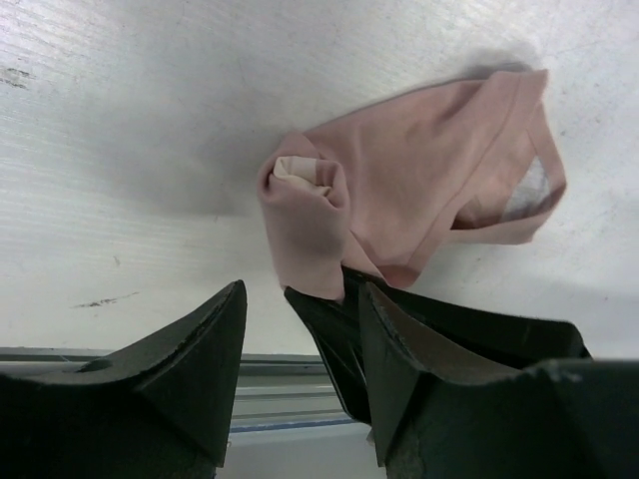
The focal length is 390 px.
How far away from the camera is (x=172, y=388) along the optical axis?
0.074 m

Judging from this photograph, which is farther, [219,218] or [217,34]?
[219,218]

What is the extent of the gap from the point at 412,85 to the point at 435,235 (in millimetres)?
79

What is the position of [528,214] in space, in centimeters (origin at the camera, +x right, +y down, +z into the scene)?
(11.9, -1.7, 22.0)

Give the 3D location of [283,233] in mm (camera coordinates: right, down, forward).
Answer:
(-14, -4, 156)

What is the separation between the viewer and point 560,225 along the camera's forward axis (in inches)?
10.01

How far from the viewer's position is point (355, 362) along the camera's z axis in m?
0.197

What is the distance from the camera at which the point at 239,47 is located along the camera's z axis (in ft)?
0.430

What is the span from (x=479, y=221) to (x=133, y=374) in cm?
19.1

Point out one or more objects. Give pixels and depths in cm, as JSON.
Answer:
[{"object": "pink underwear", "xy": [399, 190], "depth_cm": 18.4}, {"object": "beige core", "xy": [298, 172], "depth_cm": 15.1}]

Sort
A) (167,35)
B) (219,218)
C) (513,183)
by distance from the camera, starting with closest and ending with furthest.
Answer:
(167,35) → (219,218) → (513,183)

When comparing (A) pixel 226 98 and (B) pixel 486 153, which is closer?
(A) pixel 226 98

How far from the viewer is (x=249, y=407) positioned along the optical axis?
30.2 cm

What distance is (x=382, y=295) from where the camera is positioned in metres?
0.126

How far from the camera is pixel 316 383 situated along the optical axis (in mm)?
308

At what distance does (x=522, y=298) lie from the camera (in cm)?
30.7

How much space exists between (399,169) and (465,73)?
1.85 inches

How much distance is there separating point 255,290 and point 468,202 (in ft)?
0.396
